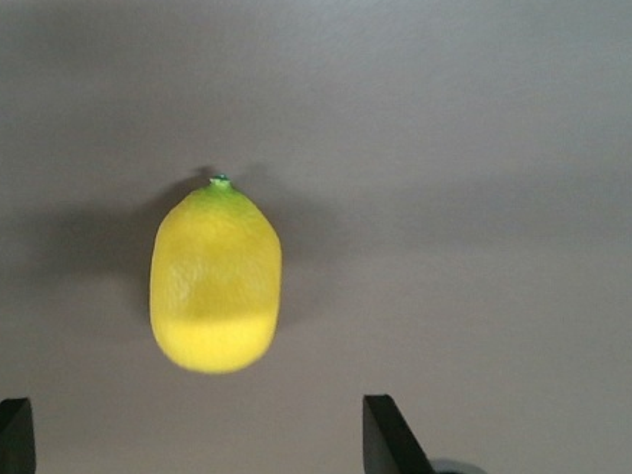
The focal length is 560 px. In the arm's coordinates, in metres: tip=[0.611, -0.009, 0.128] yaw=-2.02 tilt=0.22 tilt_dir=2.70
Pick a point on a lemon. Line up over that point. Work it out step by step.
Lemon: at (214, 278)
Spot straight below the gripper: (208, 280)
Gap right in the image ≈ 0.002 m
Gap up in the image ≈ 0.000 m
Image right, in the arm's axes = (cos(yaw), sin(yaw)) = (cos(-2.02), sin(-2.02)) = (-0.434, -0.901)
Image up, in the arm's axes = (-sin(yaw), cos(yaw)) = (0.901, -0.434)
Move = gap right * image right + gap up * image up = 0.002 * (-0.434, -0.901) + 0.000 * (0.901, -0.434) = (-0.001, -0.002) m
New position = tip + move = (0.611, -0.009) + (-0.001, -0.002) = (0.610, -0.011) m
Distance to move = sqrt((-0.001)^2 + (-0.002)^2) = 0.002 m
Already lined up (within 0.02 m)? 0.002 < 0.02, so yes
